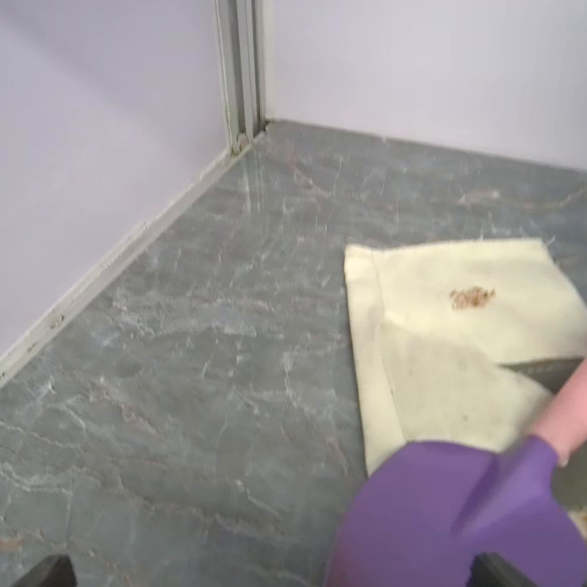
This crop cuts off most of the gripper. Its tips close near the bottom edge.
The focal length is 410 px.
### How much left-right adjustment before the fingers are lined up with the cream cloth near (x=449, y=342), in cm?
10.0 cm to the right

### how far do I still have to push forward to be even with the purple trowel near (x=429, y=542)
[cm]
approximately 3.8 cm

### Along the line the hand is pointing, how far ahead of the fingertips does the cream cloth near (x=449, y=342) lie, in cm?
approximately 13.2 cm

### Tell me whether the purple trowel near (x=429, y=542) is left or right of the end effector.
right

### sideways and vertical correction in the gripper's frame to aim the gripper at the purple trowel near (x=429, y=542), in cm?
6.0 cm to the right; 3.6 cm down

